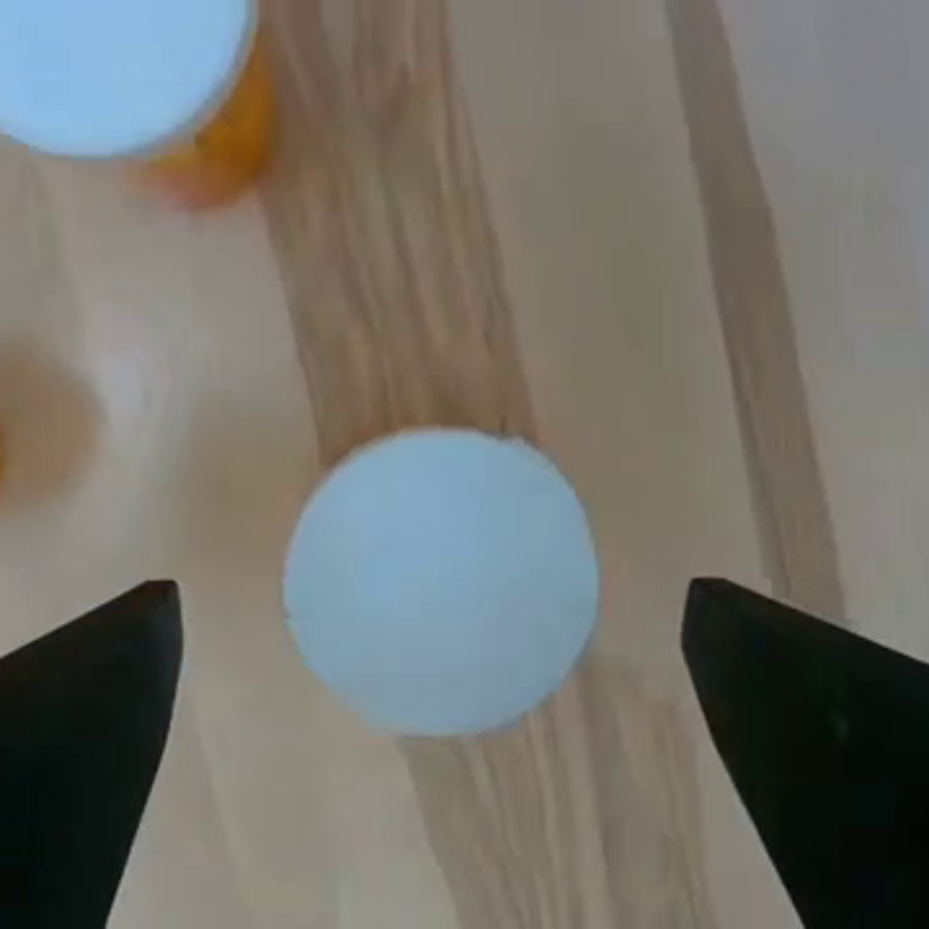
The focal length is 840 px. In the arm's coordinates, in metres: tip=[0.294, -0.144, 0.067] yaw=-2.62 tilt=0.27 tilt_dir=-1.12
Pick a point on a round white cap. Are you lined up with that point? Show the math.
Round white cap: pixel (442, 566)
Where the gripper would land: (436, 603)
Gap right in the picture ≈ 0.001 m
Gap up in the picture ≈ 0.005 m
Picture right, in the arm's axes = (cos(yaw), sin(yaw)) = (cos(-2.62), sin(-2.62)) = (-0.867, -0.498)
Picture up, in the arm's axes = (-sin(yaw), cos(yaw)) = (0.498, -0.867)
Move = gap right × picture right + gap up × picture up = 0.001 × (-0.867, -0.498) + 0.005 × (0.498, -0.867) = (0.002, -0.005) m
Goal = tip + move = (0.294, -0.144) + (0.002, -0.005) = (0.296, -0.149) m
Length of the move = √(0.002² + (-0.005)²) = 0.005 m
Lined up (within 0.02 m)? 0.005 < 0.02, so yes
